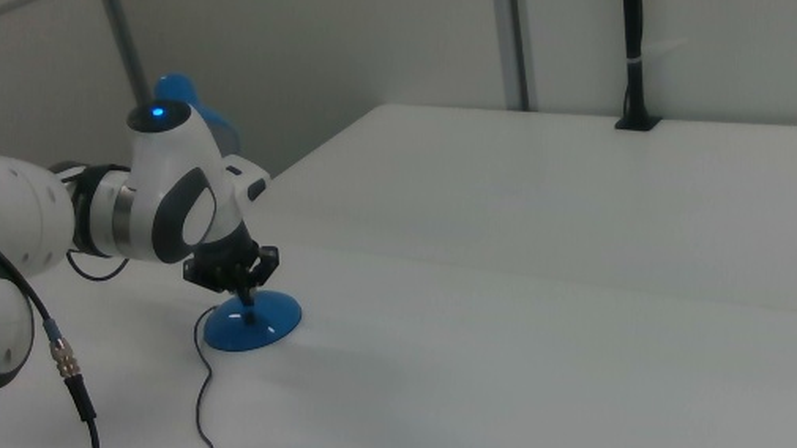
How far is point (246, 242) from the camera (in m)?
1.237
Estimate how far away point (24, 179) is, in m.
0.805
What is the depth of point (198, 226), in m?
1.074
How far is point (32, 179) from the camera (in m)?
0.814
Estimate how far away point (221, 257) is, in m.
1.218
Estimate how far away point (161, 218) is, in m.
1.029
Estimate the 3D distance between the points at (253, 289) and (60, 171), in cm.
32.8
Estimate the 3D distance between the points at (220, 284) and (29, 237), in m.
0.508
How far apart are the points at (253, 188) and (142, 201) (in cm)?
19.1
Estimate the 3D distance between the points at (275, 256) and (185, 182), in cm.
24.1
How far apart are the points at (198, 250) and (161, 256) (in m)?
0.159
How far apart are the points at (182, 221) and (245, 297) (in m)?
0.308
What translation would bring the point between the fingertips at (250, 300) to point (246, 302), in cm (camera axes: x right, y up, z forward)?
-0.1, -0.3, -1.3
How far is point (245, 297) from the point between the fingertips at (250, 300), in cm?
1.8
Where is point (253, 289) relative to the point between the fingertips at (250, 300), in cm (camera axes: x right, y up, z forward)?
1.2, 1.5, -2.9
